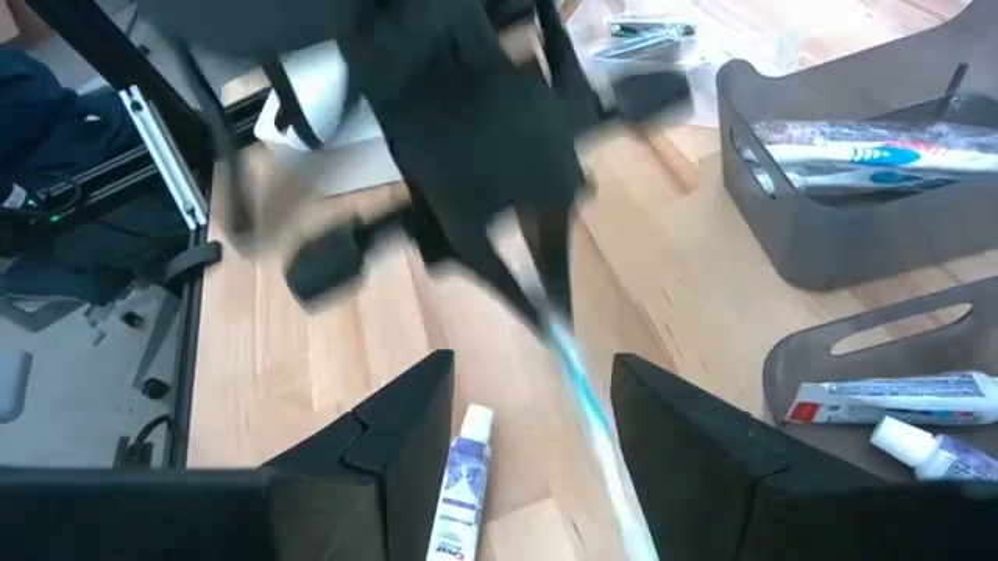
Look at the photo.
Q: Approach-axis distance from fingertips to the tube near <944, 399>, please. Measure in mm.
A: 97 mm
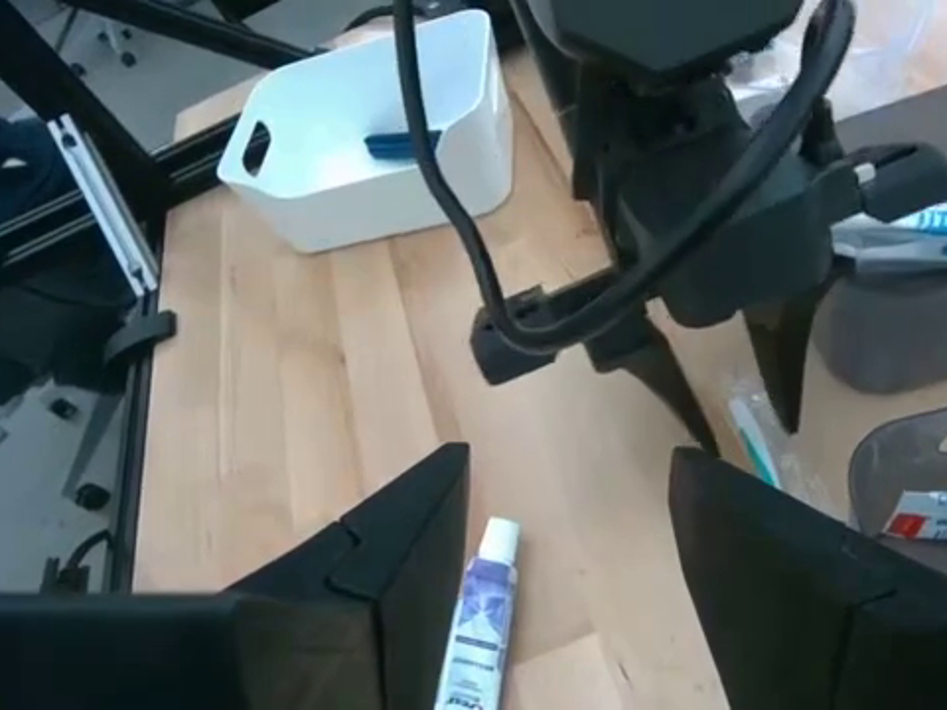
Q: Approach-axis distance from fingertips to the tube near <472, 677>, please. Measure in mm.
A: 111 mm
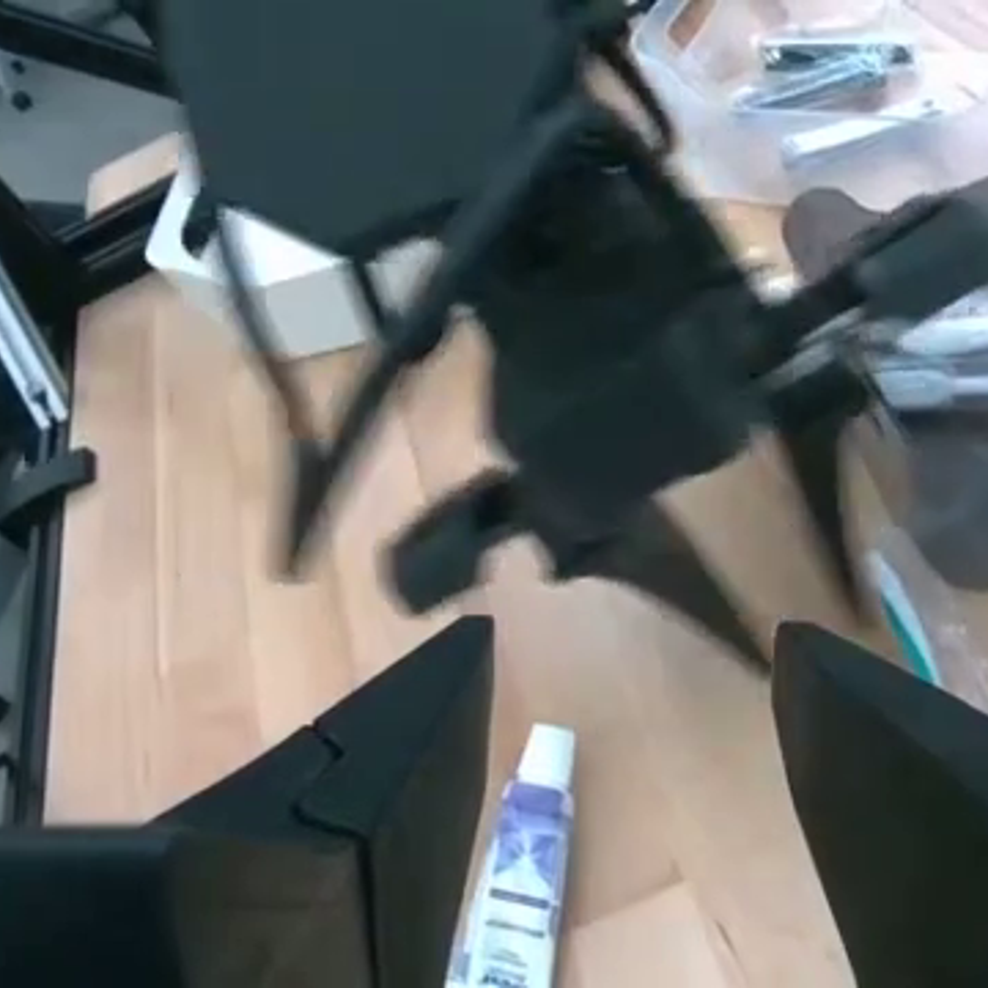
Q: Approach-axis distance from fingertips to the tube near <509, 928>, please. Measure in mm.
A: 114 mm
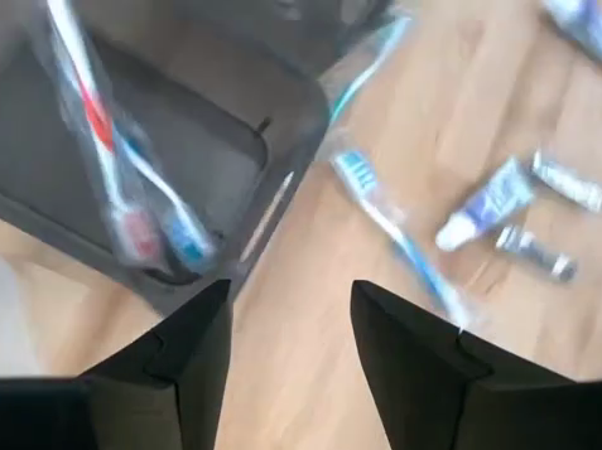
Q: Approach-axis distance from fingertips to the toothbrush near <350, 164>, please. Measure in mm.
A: 184 mm
